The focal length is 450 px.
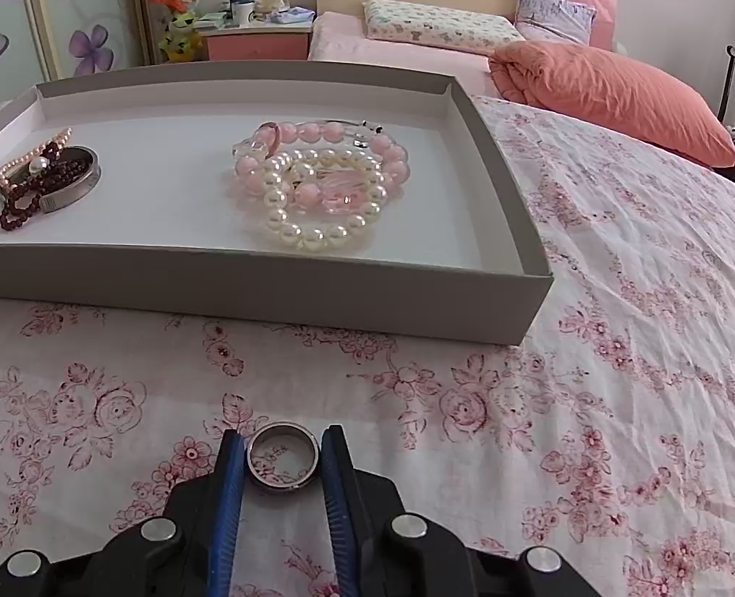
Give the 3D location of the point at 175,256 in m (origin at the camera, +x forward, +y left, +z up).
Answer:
(0.127, 0.058, 0.013)

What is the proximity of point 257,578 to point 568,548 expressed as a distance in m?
0.091

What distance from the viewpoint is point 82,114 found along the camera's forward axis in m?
0.269

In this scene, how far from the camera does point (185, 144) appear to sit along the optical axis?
239 millimetres

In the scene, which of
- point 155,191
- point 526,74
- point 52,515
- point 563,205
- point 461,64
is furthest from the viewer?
point 461,64

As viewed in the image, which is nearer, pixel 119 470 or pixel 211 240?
pixel 119 470

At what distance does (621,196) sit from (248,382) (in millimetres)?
267

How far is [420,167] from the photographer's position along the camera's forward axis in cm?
24.0

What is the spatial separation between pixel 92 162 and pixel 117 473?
18.0cm

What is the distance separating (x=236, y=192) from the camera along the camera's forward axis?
0.206 m

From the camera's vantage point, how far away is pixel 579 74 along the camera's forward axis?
92.5 centimetres

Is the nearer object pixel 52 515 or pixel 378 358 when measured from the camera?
pixel 52 515

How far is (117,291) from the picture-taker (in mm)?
139

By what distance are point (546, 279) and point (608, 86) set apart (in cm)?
110.1

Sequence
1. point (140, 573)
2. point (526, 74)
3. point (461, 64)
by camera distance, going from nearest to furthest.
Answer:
point (140, 573) < point (526, 74) < point (461, 64)

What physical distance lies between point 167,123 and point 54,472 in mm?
233

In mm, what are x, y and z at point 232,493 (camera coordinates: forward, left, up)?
(88, 29, -43)

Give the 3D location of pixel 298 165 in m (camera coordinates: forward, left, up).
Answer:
(0.208, 0.032, 0.065)

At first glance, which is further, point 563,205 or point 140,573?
point 563,205

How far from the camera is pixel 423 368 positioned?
149 mm

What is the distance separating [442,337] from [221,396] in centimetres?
7.7

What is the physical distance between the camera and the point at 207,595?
0.192 ft

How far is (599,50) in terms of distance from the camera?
1039 mm
